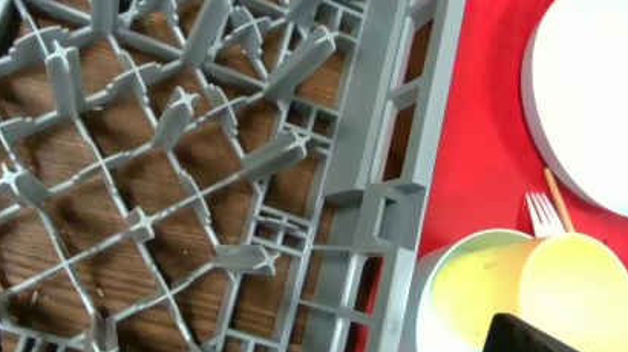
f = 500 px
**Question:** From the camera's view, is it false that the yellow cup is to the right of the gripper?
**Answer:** no

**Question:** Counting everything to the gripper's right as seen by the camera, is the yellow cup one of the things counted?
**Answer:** yes

